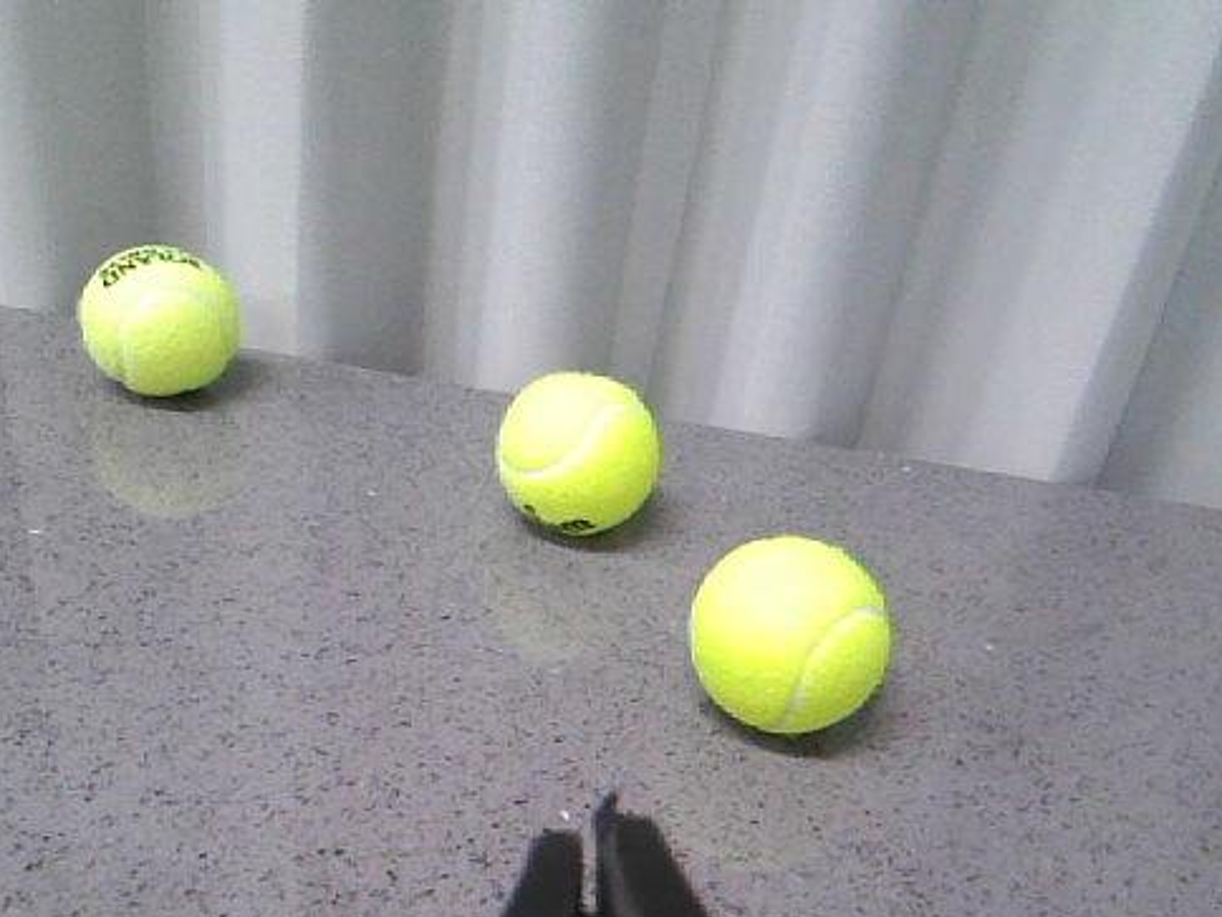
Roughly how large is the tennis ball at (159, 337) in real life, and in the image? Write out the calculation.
True span ≈ 6.6 cm
Opposite edges: (159, 246), (159, 395)
Span in the image = 395 - 246 = 149 px
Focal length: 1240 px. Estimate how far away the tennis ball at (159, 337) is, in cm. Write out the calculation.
Depth = focal length × true span / span in the image = 1240 × 6.6 / 149 = 54.9 cm
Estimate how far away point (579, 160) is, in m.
0.587
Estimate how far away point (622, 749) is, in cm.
41.1
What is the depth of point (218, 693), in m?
0.407
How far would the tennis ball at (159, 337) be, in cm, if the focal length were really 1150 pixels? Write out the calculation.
Depth = focal length × true span / span in the image = 1150 × 6.6 / 149 = 50.9 cm
